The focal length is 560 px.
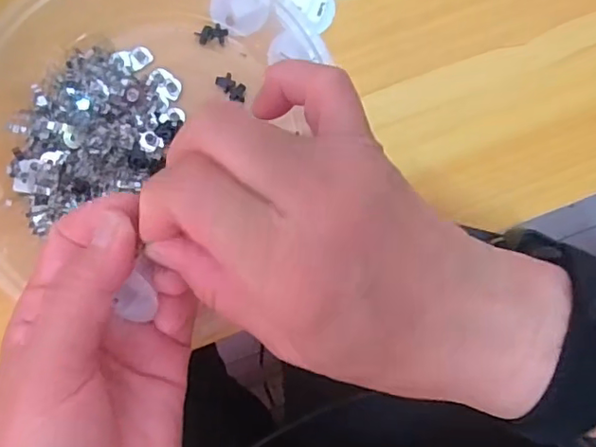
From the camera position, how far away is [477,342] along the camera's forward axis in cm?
18.4

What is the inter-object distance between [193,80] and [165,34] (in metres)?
0.03

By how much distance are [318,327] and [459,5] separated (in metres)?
0.24

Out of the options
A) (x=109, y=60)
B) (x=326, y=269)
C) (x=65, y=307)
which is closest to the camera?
(x=326, y=269)

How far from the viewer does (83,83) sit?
295 mm

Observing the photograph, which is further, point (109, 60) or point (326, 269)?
point (109, 60)

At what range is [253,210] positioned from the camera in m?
0.16

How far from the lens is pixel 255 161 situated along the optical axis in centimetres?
16.6

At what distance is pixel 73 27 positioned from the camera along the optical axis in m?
0.29

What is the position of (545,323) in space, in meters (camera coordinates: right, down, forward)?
(0.077, 0.031, 0.186)

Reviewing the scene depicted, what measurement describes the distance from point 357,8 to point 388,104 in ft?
0.21

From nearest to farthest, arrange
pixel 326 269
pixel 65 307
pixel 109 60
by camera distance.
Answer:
pixel 326 269 < pixel 65 307 < pixel 109 60

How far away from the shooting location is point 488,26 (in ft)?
1.07

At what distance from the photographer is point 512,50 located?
325 millimetres

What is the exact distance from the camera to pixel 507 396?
0.19 meters

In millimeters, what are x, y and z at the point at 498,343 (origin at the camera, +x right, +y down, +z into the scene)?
(63, 37, 185)

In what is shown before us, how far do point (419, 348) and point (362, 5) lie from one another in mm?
224

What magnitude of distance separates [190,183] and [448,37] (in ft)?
0.72

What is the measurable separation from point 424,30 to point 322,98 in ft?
0.56

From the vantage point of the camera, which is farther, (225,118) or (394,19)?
(394,19)

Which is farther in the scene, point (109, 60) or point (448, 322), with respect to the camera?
point (109, 60)

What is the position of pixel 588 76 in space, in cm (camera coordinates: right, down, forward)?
(16.5, -8.4, 33.1)

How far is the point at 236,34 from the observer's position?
0.31m
